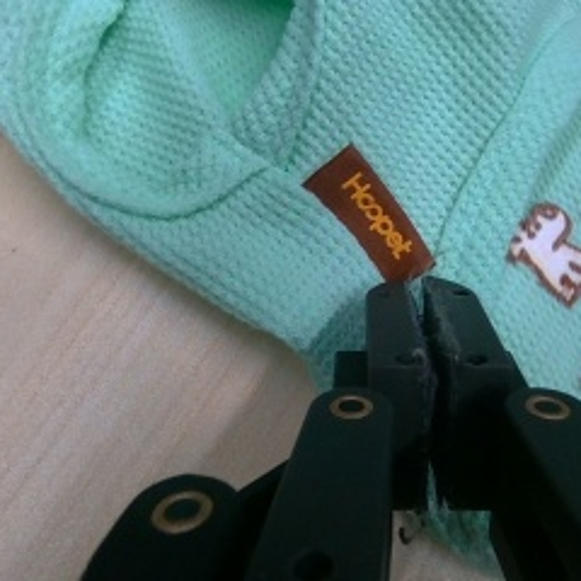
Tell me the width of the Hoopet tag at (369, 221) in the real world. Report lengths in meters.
0.011 m

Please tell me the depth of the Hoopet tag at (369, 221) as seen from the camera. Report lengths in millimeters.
100 mm

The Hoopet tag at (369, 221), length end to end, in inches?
1.1 in

